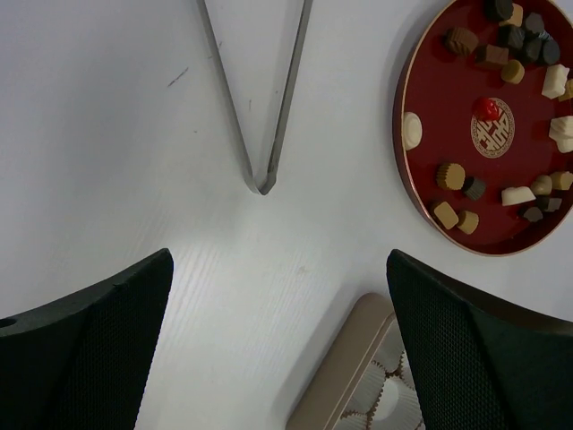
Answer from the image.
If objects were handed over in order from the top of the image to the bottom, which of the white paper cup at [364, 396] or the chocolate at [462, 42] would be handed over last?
the white paper cup
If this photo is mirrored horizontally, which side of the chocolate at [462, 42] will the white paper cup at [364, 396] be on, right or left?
right
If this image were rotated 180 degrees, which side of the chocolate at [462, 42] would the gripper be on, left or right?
right
